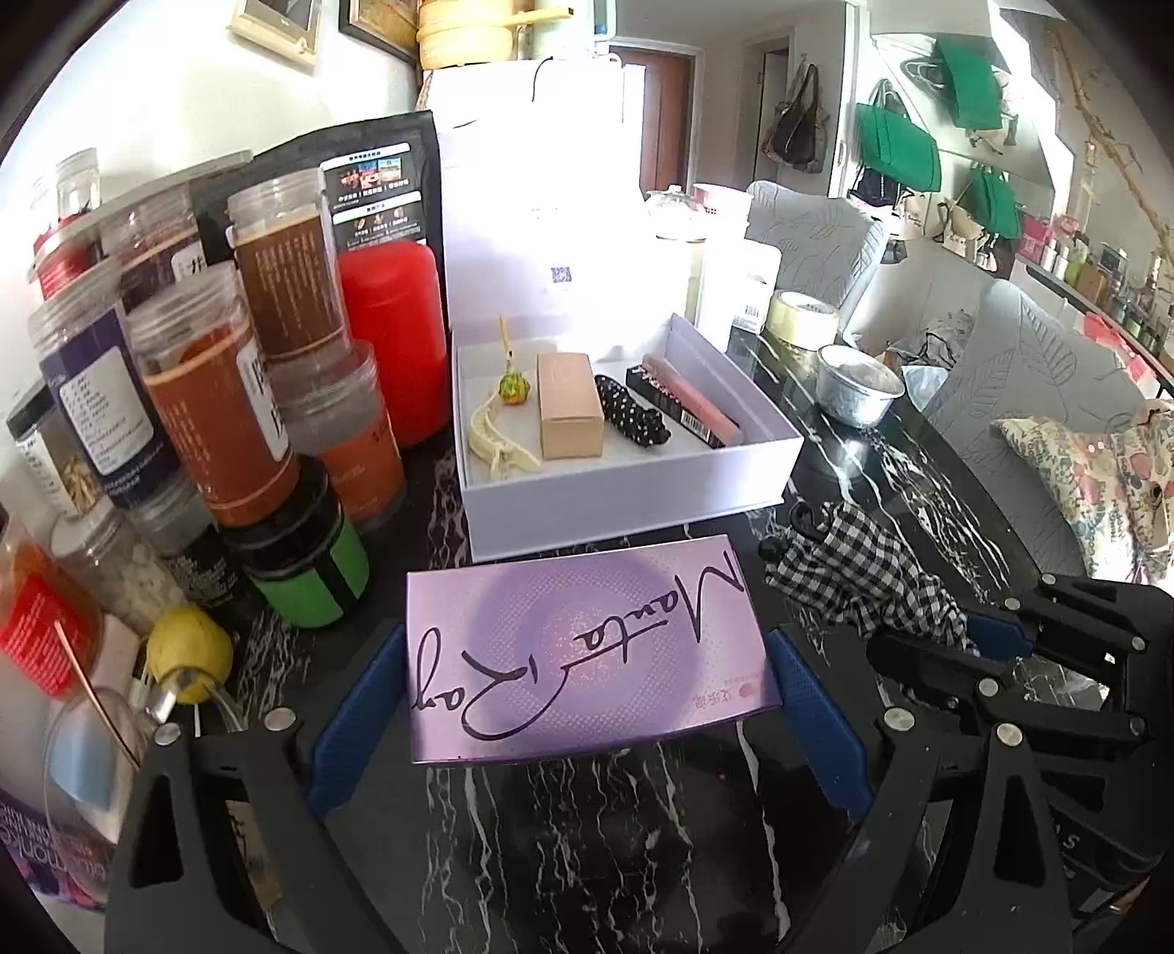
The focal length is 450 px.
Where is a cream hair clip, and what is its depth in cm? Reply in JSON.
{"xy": [500, 441], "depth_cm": 32.0}
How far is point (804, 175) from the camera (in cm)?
163.1
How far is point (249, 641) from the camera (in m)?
0.21
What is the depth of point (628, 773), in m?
0.18
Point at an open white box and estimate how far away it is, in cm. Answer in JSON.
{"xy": [632, 492], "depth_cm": 26.5}
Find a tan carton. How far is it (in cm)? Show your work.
Pixel: (569, 415)
Opposite edges: (538, 407), (600, 404)
Span in the image = √((600 − 538)² + (407 − 404)²) = 62 px
Actual span ≈ 4.5 cm
Distance from the camera = focal length × actual span / span in the image = 450 × 4.5 / 62 = 32.7 cm
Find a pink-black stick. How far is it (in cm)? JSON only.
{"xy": [690, 408], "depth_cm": 34.9}
